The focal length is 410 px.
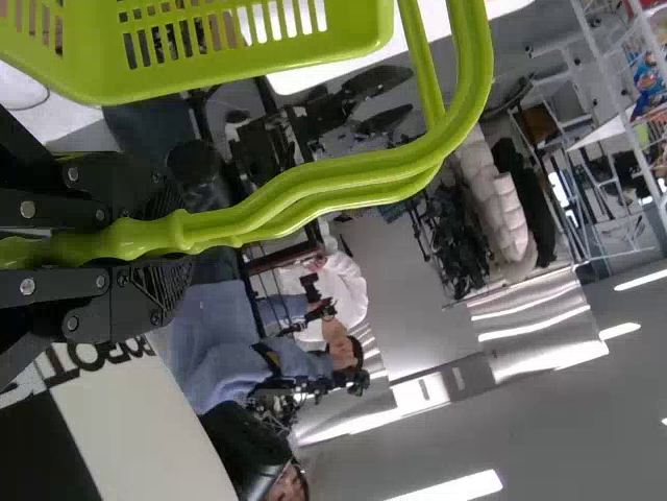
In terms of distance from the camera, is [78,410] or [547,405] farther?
[547,405]

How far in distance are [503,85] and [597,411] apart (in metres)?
2.742

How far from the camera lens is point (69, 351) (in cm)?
25.4

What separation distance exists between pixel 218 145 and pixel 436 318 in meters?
3.638

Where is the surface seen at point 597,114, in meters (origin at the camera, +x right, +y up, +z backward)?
(1.903, 0.950, -2.910)

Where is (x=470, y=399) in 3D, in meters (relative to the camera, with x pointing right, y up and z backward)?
(1.367, -1.514, -4.042)

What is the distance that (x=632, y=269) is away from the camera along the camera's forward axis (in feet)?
25.293

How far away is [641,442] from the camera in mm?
2732

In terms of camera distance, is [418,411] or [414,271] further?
[414,271]

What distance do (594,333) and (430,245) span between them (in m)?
1.653

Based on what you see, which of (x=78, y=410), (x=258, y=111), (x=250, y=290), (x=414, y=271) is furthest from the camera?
(x=414, y=271)

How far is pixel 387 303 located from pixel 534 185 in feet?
8.351

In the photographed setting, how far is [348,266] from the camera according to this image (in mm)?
2209

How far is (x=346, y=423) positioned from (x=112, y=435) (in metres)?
3.974

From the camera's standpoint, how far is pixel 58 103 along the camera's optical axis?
1.674 meters

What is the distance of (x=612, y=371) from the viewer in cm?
394.8

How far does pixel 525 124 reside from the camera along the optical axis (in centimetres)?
364.2

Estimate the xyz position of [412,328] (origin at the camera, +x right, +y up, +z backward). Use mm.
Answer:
(1016, -1044, -5238)

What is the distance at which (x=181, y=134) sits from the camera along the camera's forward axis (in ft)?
3.567

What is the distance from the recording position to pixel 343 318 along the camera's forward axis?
89.08 inches

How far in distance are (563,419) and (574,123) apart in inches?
95.42

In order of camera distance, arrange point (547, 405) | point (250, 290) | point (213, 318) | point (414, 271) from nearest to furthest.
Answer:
point (213, 318) → point (250, 290) → point (547, 405) → point (414, 271)

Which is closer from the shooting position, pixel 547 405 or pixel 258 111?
pixel 258 111
